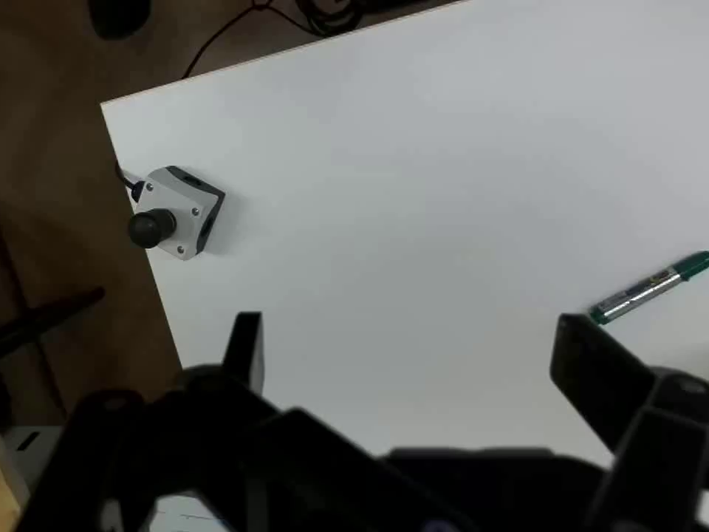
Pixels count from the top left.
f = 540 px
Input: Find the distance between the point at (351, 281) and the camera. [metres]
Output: Maybe 0.627 metres.
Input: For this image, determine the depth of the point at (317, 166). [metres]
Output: About 0.593 metres from the camera.
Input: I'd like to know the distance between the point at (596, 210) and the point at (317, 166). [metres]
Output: Just about 0.287 metres.
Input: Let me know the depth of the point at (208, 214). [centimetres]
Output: Depth: 58.8 centimetres.
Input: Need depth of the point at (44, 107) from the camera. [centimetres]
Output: Approximately 143.3 centimetres.
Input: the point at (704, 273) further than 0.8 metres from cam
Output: No.
